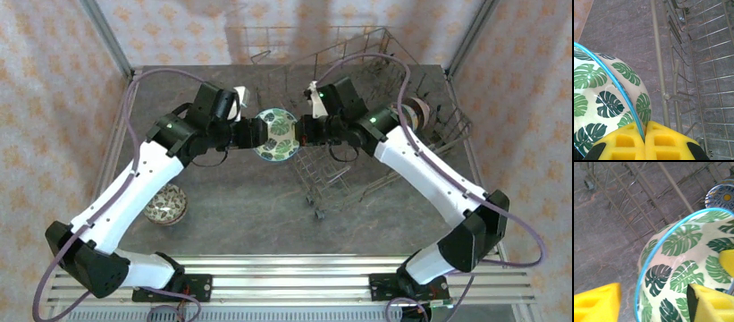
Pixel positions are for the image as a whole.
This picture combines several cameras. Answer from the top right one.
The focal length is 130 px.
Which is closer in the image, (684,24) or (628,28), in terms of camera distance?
(684,24)

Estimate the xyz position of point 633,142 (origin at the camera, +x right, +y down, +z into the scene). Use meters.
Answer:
(-0.011, 0.033, 0.068)

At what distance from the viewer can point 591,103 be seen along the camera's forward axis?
15.1cm

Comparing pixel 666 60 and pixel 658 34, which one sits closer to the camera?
pixel 658 34

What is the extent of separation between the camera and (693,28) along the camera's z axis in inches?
13.86

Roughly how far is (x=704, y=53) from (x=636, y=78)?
0.28 m

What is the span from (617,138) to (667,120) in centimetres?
4.6

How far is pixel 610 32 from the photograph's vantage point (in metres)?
0.48

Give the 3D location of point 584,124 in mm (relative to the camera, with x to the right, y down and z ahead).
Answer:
(-80, 52, 146)

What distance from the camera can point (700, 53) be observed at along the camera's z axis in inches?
13.17

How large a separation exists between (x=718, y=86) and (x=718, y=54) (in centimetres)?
7.6

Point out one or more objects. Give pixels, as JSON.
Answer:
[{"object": "grey wire dish rack", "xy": [659, 66]}]

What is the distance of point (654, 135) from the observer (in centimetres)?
7.0

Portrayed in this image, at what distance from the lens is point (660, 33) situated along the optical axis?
1.284ft

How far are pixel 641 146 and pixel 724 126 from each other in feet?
0.93

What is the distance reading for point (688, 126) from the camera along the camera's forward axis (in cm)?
31.8

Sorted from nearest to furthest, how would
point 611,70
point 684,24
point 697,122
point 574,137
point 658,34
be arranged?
point 611,70 → point 658,34 → point 574,137 → point 697,122 → point 684,24

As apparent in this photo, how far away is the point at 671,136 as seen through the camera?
0.07 meters
